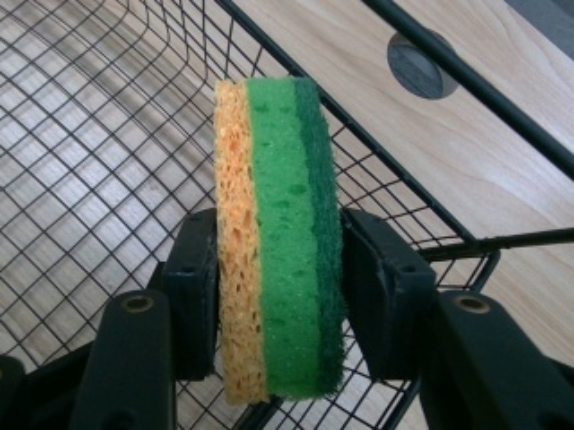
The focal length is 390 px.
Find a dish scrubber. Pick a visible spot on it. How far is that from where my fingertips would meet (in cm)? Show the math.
Where the fingertips would meet: pixel (279, 237), depth ≈ 11.2 cm
Dish scrubber: pixel (278, 230), depth ≈ 8.0 cm
Forward = object depth − fingertip depth = 8.0 − 11.2 = -3.2 cm
Right of the fingertips ≈ -0.3 cm
Down from the fingertips ≈ -0.3 cm
Straight-line distance = √(forward² + right² + down²) = √((-3.2)² + (-0.3)² + (-0.3)²) = 3.2 cm
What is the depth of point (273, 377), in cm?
7.8
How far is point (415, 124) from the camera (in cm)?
21.9
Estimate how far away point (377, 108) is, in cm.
21.7
